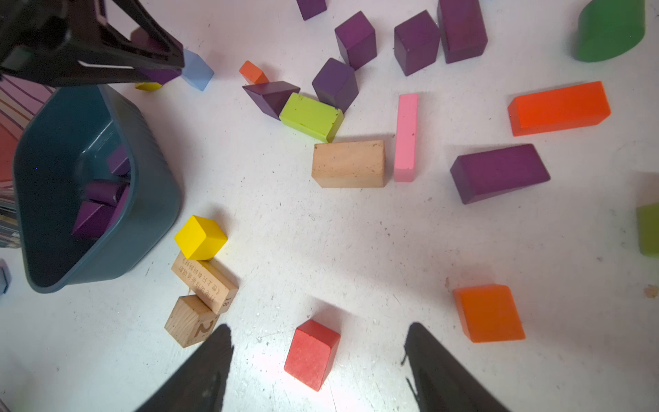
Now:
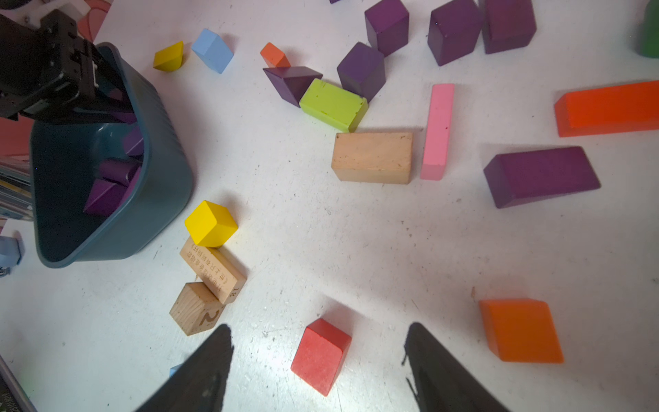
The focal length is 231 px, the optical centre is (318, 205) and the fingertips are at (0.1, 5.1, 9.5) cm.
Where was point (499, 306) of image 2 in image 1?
[470, 294]
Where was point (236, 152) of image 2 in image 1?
[221, 166]
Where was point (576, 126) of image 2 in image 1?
[526, 126]
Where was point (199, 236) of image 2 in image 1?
[189, 250]
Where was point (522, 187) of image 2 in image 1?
[483, 184]
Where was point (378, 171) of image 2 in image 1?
[355, 177]
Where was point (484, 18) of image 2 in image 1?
[442, 32]
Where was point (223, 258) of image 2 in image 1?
[214, 270]
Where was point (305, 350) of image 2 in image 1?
[296, 350]
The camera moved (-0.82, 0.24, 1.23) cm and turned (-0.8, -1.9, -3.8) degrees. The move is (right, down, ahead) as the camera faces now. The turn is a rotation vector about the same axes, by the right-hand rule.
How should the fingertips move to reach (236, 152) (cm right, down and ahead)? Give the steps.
Match in image 1: (221, 166)
Lens distortion: small
Without the rotation = (221, 166) rotated by (0.8, 1.9, 3.8) degrees = (233, 157)
Parallax in y = 157 - 152 = 5 px, too small to triangulate
Estimated depth ~ 26.7 cm
Right of the camera ~ -9.5 cm
Down from the camera ~ -5.8 cm
From the fingertips = (right, down, depth) - fingertips = (-9.5, -5.8, 26.7) - (0.1, 5.1, 9.5) = (-9.6, -10.9, 17.2) cm
Between the fingers? no
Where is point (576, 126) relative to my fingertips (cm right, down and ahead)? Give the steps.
Match in image 1: (526, 126)
Lens distortion: small
Without the rotation = (526, 126) rotated by (0.8, 1.9, 3.8) degrees = (546, 135)
Parallax in x = 546 - 576 = -30 px
Pixels from centre = 546 - 318 = 228 px
Depth = (focal length * move right - pixels from centre * move ahead) / parallax = (231 * (-0.82) - 228 * 1.23) / (-30) = (-189.42 - 280.44) / (-30) = -469.86 / (-30) = 15.7 cm
Right of the camera ~ 17.6 cm
Down from the camera ~ -5.0 cm
From the fingertips = (right, down, depth) - fingertips = (17.6, -5.0, 15.7) - (0.1, 5.1, 9.5) = (17.5, -10.1, 6.2) cm
Between the fingers? no
